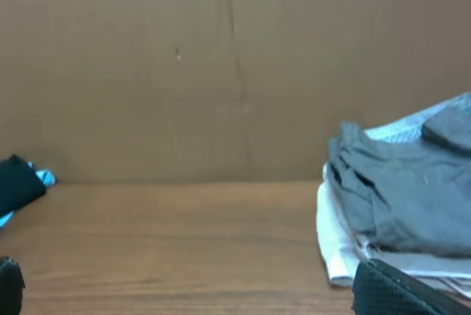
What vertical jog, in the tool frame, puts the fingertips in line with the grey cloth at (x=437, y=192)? Down: 14.6 cm.
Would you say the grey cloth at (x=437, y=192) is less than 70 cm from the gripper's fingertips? Yes.
